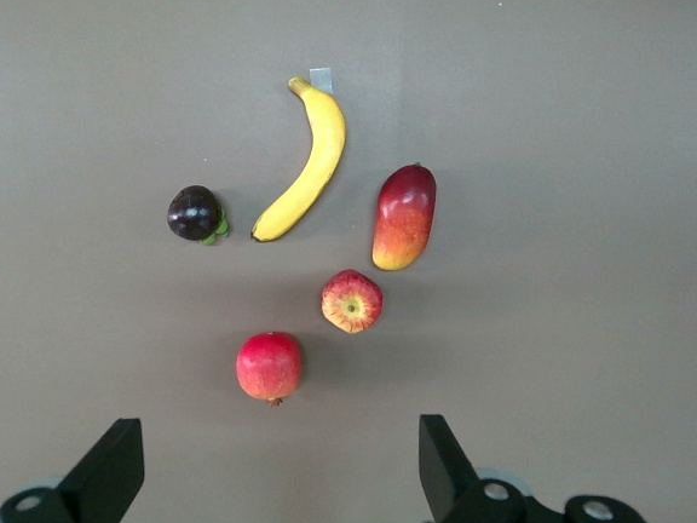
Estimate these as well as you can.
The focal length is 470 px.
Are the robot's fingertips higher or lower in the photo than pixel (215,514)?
The robot's fingertips are higher in the photo.
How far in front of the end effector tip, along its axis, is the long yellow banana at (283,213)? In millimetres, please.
Around 373 mm to go.
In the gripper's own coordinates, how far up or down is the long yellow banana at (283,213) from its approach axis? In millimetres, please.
Move 71 mm up.
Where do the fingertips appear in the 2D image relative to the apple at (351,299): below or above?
The fingertips appear below the apple at (351,299) in the 2D image.
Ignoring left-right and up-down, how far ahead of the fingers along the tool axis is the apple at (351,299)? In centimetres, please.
35.3 cm forward.
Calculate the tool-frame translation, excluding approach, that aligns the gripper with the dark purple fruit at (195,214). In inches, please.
You'd move 4.8 in left and 2.7 in up.
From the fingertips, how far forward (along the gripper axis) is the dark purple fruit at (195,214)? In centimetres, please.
Approx. 36.1 cm.
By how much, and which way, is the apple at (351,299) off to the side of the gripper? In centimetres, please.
Roughly 5.2 cm right for the apple at (351,299).
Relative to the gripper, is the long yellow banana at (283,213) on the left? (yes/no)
Yes
